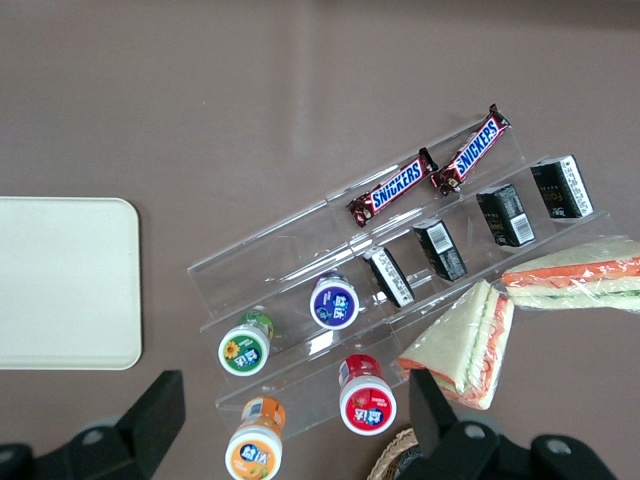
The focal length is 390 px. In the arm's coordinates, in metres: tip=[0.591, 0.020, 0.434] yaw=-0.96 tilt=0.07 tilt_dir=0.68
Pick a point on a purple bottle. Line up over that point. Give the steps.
Purple bottle: at (333, 302)
Where the gripper would land: (321, 258)
Error right in the image ~ 0.016 m
Error up in the image ~ -0.033 m
Image right, in the arm's axes = (cos(yaw), sin(yaw)) = (cos(-0.96), sin(-0.96)) = (0.574, -0.819)
Image up, in the arm's axes = (-sin(yaw), cos(yaw)) = (0.819, 0.574)
Move = error right * image right + error up * image up = 0.016 * (0.574, -0.819) + (-0.033) * (0.819, 0.574) = (-0.018, -0.032) m
Goal = tip + move = (0.591, 0.020) + (-0.018, -0.032) = (0.573, -0.012) m
Length of the move = sqrt((-0.018)**2 + (-0.032)**2) = 0.037 m
Lined up already (within 0.02 m)? 0.037 >= 0.02, so no
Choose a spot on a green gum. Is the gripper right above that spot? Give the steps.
Green gum: at (245, 348)
Where the gripper would land: (321, 258)
Error right in the image ~ -0.084 m
Error up in the image ~ -0.084 m
Image right, in the arm's axes = (cos(yaw), sin(yaw)) = (cos(-0.96), sin(-0.96)) = (0.574, -0.819)
Image up, in the arm's axes = (-sin(yaw), cos(yaw)) = (0.819, 0.574)
Move = error right * image right + error up * image up = -0.084 * (0.574, -0.819) + (-0.084) * (0.819, 0.574) = (-0.117, 0.021) m
Goal = tip + move = (0.591, 0.020) + (-0.117, 0.021) = (0.474, 0.041) m
Length of the move = sqrt((-0.117)**2 + 0.021**2) = 0.119 m
Lined up (within 0.02 m)? 0.119 >= 0.02, so no
